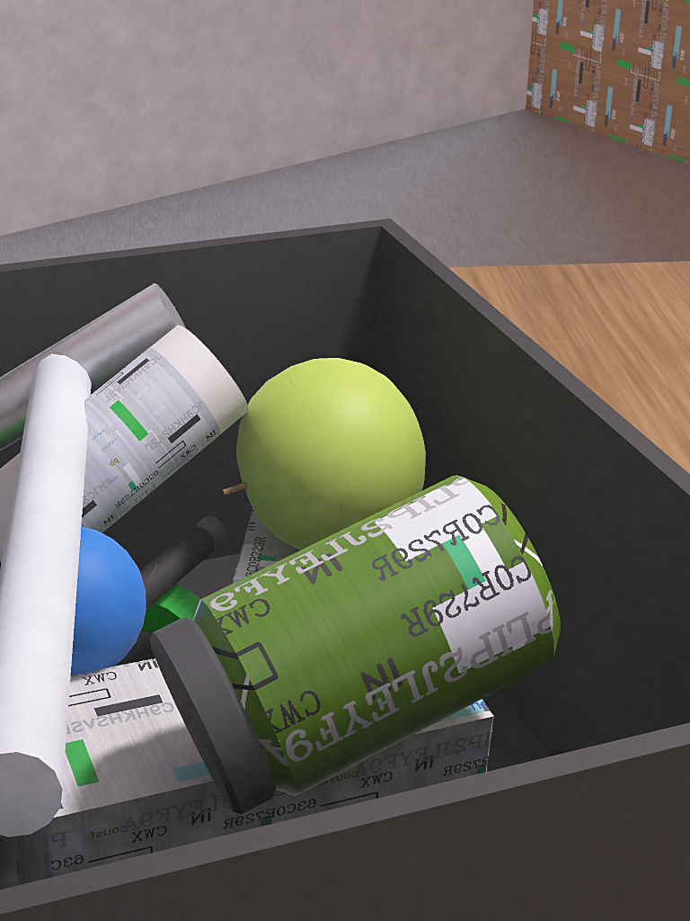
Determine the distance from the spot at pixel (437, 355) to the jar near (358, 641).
About 274 millimeters.

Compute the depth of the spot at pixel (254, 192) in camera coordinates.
Estimated at 3481 millimeters.

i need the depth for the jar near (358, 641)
The jar near (358, 641) sits about 519 millimeters away.

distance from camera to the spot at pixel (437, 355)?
Roughly 771 millimeters from the viewpoint.

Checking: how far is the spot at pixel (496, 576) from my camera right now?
That's 528 millimeters.

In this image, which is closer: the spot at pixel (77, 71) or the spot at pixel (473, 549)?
That's the spot at pixel (473, 549).

